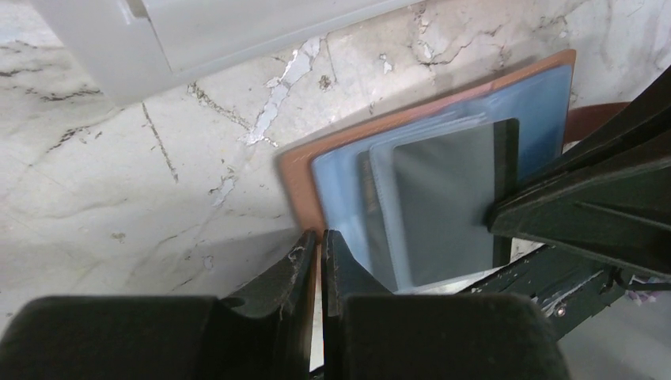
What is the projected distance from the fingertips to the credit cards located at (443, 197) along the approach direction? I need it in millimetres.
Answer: 18 millimetres ahead.
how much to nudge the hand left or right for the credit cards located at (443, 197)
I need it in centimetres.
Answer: Probably 5.6 centimetres right.
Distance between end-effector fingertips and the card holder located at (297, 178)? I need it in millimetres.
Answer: 28 millimetres, roughly.
